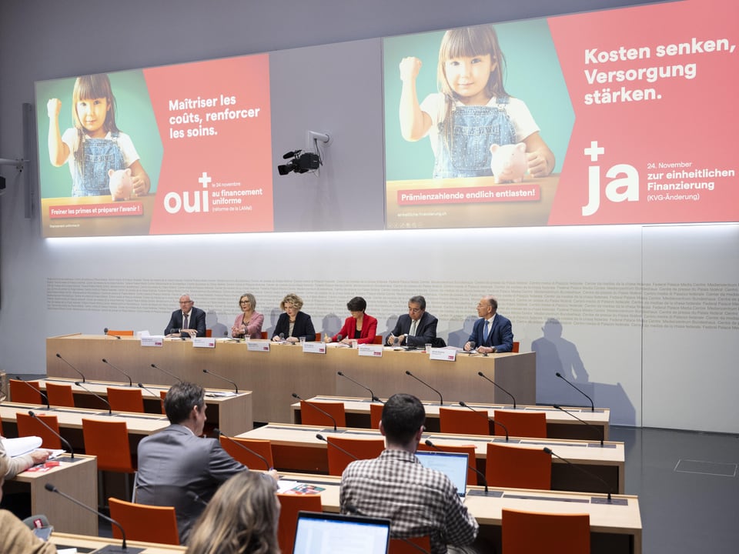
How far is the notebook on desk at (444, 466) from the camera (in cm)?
345.5
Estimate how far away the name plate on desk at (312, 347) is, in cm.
752.3
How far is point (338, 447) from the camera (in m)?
4.19
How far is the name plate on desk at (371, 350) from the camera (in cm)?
719.5
